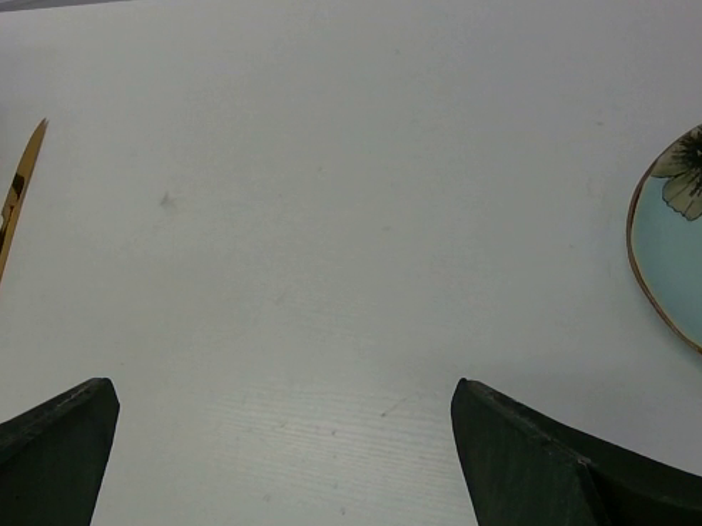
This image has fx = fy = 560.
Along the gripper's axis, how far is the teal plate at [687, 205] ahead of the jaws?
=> 20.3 cm.
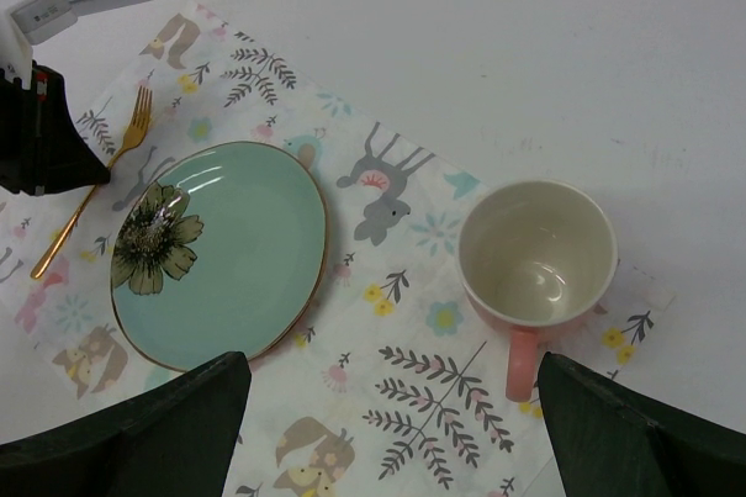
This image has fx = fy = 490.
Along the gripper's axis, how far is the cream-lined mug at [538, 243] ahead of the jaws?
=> 15.1 cm.
